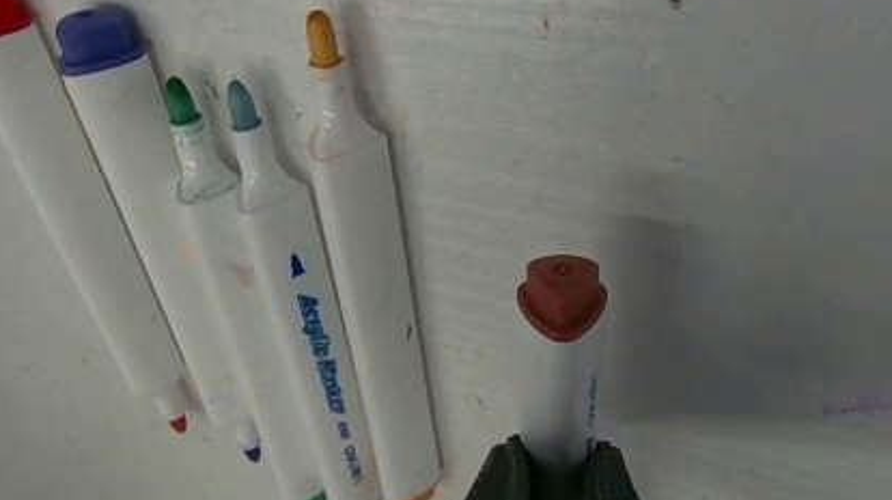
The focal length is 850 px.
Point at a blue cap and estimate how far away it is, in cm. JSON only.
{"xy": [100, 39], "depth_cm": 13.2}
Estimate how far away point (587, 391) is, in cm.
12.3
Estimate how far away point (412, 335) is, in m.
0.16
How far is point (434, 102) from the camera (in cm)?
12.6
